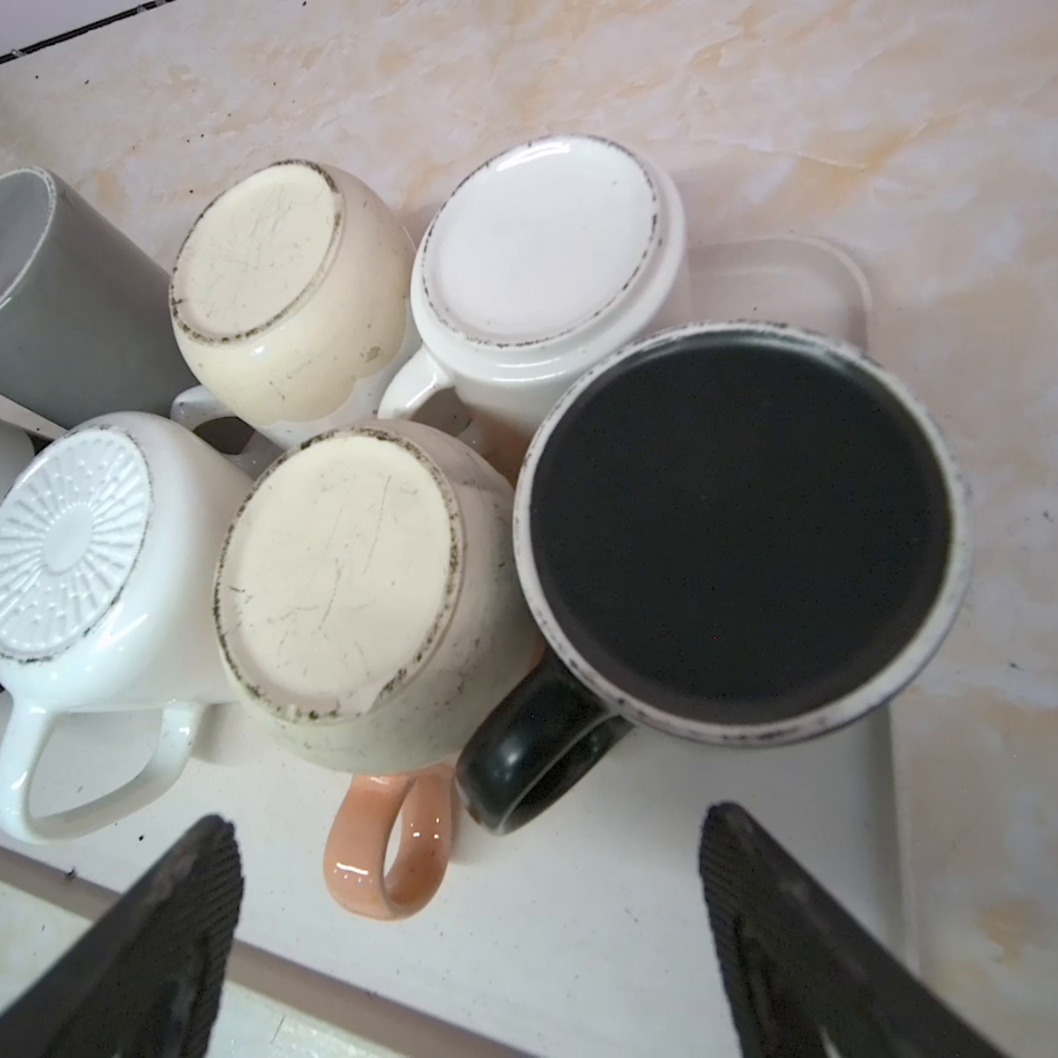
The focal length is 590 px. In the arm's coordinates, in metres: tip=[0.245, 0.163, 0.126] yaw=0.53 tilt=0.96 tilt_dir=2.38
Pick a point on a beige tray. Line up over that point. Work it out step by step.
Beige tray: at (560, 953)
Spot straight below the gripper: (587, 818)
Offset right in the image ~ -0.012 m
Offset up in the image ~ -0.034 m
Image right, in the arm's axes = (cos(yaw), sin(yaw)) = (cos(0.53), sin(0.53)) = (0.863, 0.506)
Image up, in the arm's axes = (-sin(yaw), cos(yaw)) = (-0.506, 0.863)
Move = offset right * image right + offset up * image up = -0.012 * (0.863, 0.506) + (-0.034) * (-0.506, 0.863) = (0.007, -0.035) m
New position = tip + move = (0.245, 0.163) + (0.007, -0.035) = (0.252, 0.128) m
Length of the move = sqrt(0.007**2 + (-0.035)**2) = 0.036 m
Already lined up (within 0.02 m)? 0.036 >= 0.02, so no
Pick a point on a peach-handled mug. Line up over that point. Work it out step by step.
Peach-handled mug: at (351, 587)
Spot straight below the gripper: (587, 818)
Offset right in the image ~ -0.034 m
Offset up in the image ~ 0.049 m
Image right, in the arm's axes = (cos(yaw), sin(yaw)) = (cos(0.53), sin(0.53)) = (0.863, 0.506)
Image up, in the arm's axes = (-sin(yaw), cos(yaw)) = (-0.506, 0.863)
Move = offset right * image right + offset up * image up = -0.034 * (0.863, 0.506) + 0.049 * (-0.506, 0.863) = (-0.054, 0.025) m
New position = tip + move = (0.245, 0.163) + (-0.054, 0.025) = (0.191, 0.188) m
Length of the move = sqrt((-0.054)**2 + 0.025**2) = 0.060 m
Already lined up (within 0.02 m)? 0.060 >= 0.02, so no
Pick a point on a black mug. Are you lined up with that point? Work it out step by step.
Black mug: at (743, 532)
Spot straight below the gripper: (587, 818)
Offset right in the image ~ 0.052 m
Offset up in the image ~ 0.047 m
Image right, in the arm's axes = (cos(yaw), sin(yaw)) = (cos(0.53), sin(0.53)) = (0.863, 0.506)
Image up, in the arm's axes = (-sin(yaw), cos(yaw)) = (-0.506, 0.863)
Move = offset right * image right + offset up * image up = 0.052 * (0.863, 0.506) + 0.047 * (-0.506, 0.863) = (0.021, 0.067) m
New position = tip + move = (0.245, 0.163) + (0.021, 0.067) = (0.266, 0.230) m
Length of the move = sqrt(0.021**2 + 0.067**2) = 0.070 m
Lined up (within 0.02 m)? 0.070 >= 0.02, so no
